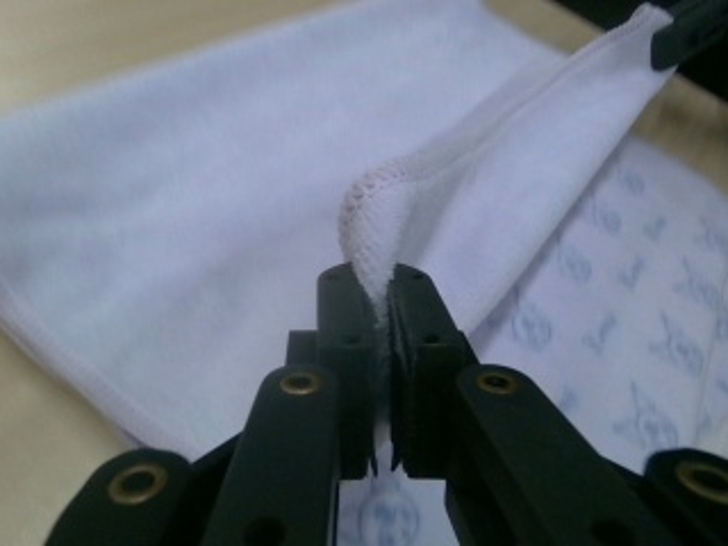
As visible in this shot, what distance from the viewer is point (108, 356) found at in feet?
0.472

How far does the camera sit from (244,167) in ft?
0.722

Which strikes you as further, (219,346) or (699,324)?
(699,324)

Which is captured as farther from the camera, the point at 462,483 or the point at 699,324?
the point at 699,324

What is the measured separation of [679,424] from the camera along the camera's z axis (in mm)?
216

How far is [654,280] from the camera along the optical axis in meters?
0.264

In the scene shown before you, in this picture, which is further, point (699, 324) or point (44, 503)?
point (699, 324)

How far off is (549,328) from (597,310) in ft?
0.102

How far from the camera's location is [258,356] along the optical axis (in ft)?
0.559

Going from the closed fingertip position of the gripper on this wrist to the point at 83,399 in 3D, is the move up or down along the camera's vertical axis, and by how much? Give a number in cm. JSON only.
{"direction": "down", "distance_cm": 3.0}

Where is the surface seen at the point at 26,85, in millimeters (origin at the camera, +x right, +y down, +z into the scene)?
(-150, -84, 207)

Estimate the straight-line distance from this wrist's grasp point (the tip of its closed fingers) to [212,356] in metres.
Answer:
0.076

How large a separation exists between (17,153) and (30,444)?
0.102 metres

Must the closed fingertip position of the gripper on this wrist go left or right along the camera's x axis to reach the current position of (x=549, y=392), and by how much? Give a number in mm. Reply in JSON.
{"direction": "right", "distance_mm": 73}

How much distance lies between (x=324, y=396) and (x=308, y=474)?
0.049ft

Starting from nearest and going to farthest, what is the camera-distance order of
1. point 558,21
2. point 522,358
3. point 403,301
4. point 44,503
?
point 403,301
point 44,503
point 522,358
point 558,21

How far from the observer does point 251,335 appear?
174 millimetres

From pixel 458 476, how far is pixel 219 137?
7.65 inches

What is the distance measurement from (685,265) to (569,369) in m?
0.117

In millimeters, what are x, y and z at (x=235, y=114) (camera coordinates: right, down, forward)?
(-63, -77, 236)

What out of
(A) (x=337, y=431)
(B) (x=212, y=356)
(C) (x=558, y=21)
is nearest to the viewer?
(A) (x=337, y=431)

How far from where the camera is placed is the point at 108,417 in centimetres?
13.5

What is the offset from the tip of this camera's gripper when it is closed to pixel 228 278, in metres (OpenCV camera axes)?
(-0.051, -0.005, 0.068)

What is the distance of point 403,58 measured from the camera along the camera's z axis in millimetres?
323

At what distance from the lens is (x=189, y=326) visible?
0.167 metres

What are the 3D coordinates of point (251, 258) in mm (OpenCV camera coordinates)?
(-45, -6, 191)

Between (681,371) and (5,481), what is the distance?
0.863 feet
